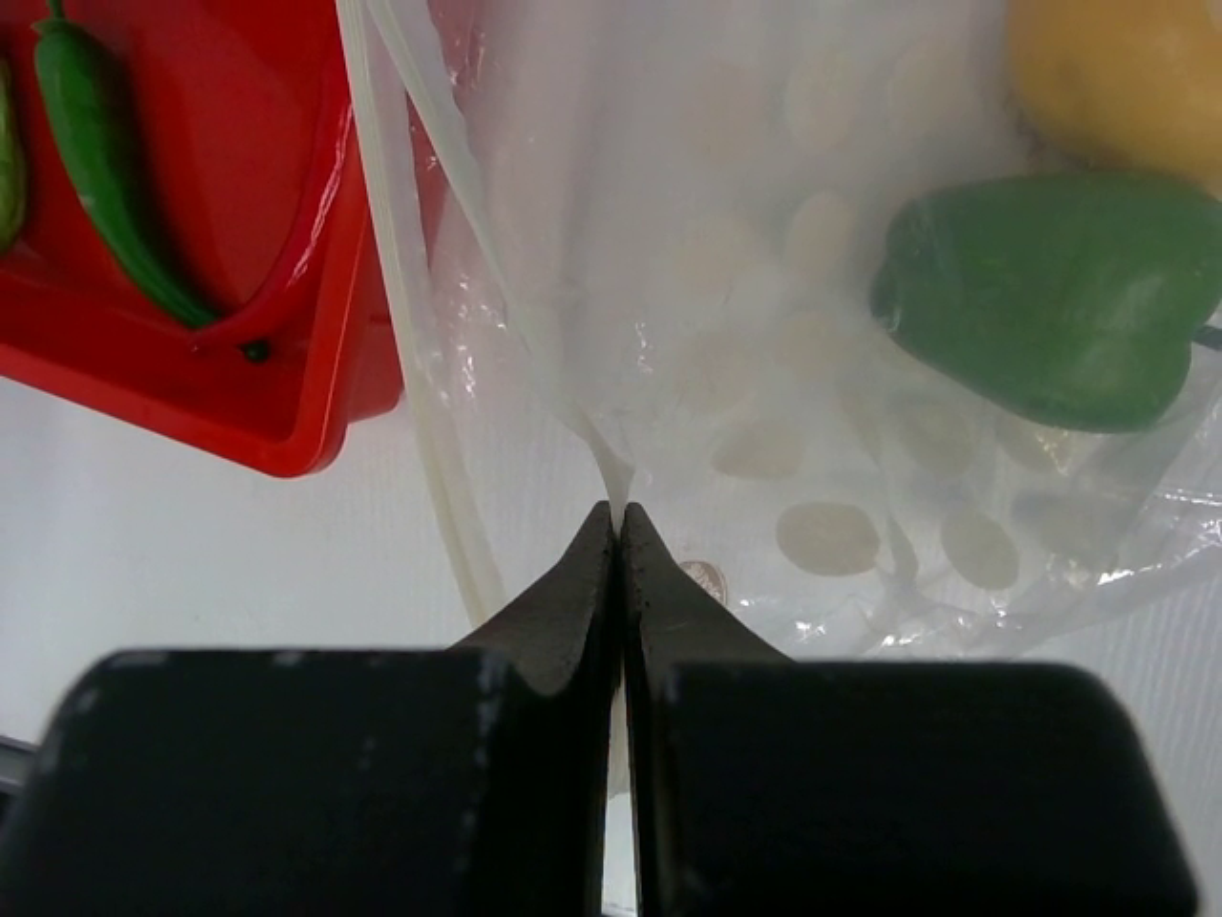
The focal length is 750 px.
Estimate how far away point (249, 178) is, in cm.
33.0
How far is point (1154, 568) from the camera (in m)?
0.27
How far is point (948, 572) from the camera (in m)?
0.29
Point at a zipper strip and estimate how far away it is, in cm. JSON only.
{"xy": [411, 363], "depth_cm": 31.3}
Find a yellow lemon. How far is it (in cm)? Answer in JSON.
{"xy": [1116, 77], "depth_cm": 23.2}
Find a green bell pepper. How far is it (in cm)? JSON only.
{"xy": [1051, 298], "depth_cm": 24.7}
